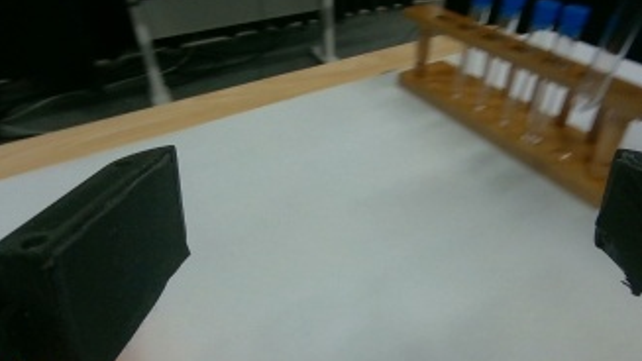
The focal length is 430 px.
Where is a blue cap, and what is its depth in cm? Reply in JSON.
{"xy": [576, 12], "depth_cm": 30.4}
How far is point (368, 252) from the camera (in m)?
0.284
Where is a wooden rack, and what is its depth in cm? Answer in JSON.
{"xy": [570, 152], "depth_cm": 35.0}
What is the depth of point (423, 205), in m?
0.320
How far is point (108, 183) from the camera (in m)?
0.071
